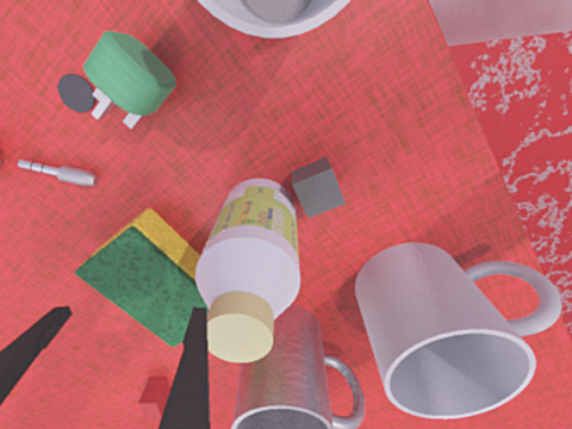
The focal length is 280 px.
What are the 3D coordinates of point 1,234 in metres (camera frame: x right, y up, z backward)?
(-0.243, -0.017, -0.235)

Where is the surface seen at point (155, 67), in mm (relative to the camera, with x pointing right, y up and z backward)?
(-75, 84, -160)

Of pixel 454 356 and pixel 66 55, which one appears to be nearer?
pixel 66 55

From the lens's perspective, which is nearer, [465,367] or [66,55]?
[66,55]

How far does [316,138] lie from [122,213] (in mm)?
165

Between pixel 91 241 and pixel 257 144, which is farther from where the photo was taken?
pixel 91 241

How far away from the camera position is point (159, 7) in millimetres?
164

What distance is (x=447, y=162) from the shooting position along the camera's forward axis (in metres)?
0.21

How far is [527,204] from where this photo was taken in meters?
1.10

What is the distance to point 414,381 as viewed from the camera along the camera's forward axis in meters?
0.22

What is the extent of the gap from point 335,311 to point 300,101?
19.2 cm

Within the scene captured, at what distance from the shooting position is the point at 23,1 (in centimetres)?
16.2

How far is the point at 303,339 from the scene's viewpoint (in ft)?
0.79

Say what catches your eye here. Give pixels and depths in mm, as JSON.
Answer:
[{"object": "coin", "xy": [76, 93], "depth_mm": 183}, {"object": "bottle", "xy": [249, 269], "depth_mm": 131}, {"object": "block", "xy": [317, 187], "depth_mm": 187}, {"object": "mug", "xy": [293, 380], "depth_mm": 205}, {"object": "sponge", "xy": [148, 275], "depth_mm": 212}, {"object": "plug", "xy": [126, 76], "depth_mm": 144}]

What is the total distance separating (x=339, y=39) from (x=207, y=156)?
11.3 cm

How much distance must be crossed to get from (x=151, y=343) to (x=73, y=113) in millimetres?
233

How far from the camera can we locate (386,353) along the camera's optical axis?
0.18m

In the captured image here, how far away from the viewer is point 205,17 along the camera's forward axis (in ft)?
0.55
